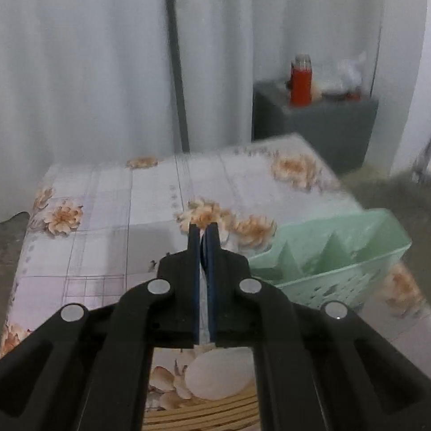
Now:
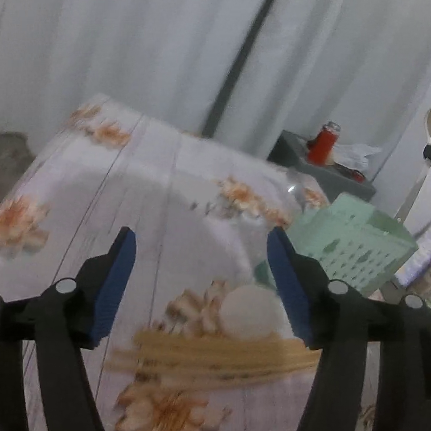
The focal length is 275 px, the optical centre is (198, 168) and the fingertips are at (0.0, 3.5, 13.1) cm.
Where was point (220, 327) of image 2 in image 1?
[193, 394]
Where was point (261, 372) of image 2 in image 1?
[241, 425]
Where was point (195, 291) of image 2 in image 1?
[164, 366]
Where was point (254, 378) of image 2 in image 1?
out of view
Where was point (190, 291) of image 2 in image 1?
[159, 367]
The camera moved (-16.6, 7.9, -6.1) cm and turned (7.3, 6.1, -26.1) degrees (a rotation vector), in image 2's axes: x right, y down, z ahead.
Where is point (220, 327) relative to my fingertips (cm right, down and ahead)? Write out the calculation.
In image 1: (193, 394)
Lens distortion: too large to triangulate
Depth: about 25.4 cm
Right of the camera: about 2.3 cm
Down from the camera: about 16.7 cm
From the fingertips = (right, down, depth) - fingertips = (2.3, 16.7, 25.4) - (0.0, 3.5, 13.1) = (2.3, 13.2, 12.3) cm
Would the fingertips close on that exact spot? no
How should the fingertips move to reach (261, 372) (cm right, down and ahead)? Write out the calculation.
In image 1: (241, 425)
Lens distortion: too large to triangulate
Depth: about 21.7 cm
Right of the camera: about 6.4 cm
Down from the camera: about 20.7 cm
From the fingertips = (right, down, depth) - fingertips = (6.4, 20.7, 21.7) - (0.0, 3.5, 13.1) = (6.4, 17.2, 8.6) cm
Would the fingertips close on that exact spot? no
